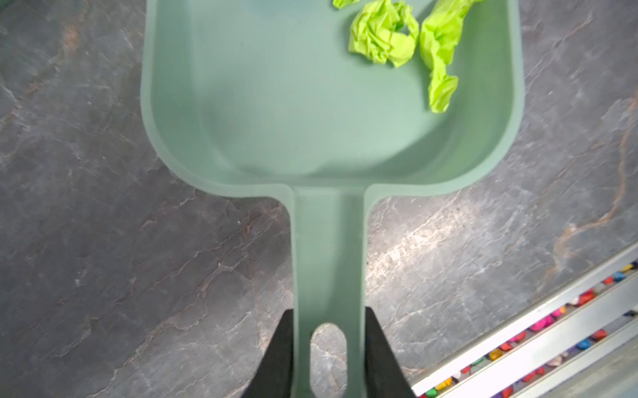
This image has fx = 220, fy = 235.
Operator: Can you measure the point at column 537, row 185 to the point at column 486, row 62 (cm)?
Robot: About 12.4 cm, straight-line.
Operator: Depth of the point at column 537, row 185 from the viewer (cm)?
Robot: About 16.8 cm.
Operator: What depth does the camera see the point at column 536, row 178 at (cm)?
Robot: 16.8 cm.
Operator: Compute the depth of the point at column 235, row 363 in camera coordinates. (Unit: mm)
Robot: 175 mm.
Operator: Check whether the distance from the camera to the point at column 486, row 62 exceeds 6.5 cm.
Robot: Yes
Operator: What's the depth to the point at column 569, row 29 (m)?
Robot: Roughly 0.164 m.
